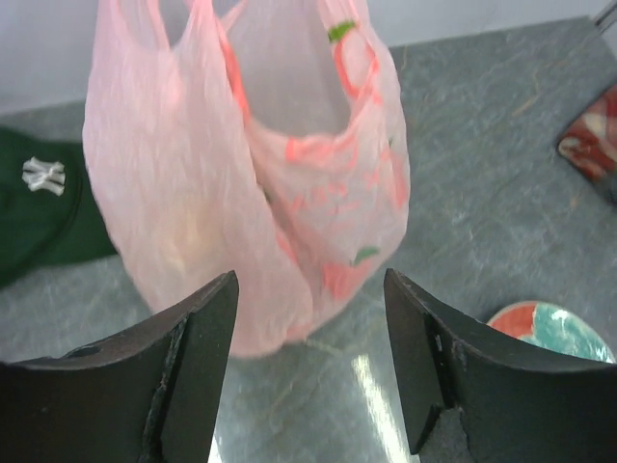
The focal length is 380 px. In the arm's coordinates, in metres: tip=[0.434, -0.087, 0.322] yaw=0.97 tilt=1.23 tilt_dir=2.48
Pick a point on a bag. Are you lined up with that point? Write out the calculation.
Bag: pixel (303, 216)
Going straight down, the gripper lands at: (275, 331)
Error right in the picture ≈ 0.020 m
Error up in the picture ≈ 0.097 m
Picture right, in the arm's axes = (cos(yaw), sin(yaw)) = (cos(0.97), sin(0.97)) = (0.565, 0.825)
Picture up, in the arm's axes = (-sin(yaw), cos(yaw)) = (-0.825, 0.565)
Move = error right * picture right + error up * picture up = 0.020 * (0.565, 0.825) + 0.097 * (-0.825, 0.565) = (-0.069, 0.071) m
Target = tip + move = (0.434, -0.087) + (-0.069, 0.071) = (0.365, -0.016) m
Distance to move = sqrt((-0.069)^2 + 0.071^2) = 0.099 m
Lined up (within 0.02 m)? 0.099 >= 0.02, so no
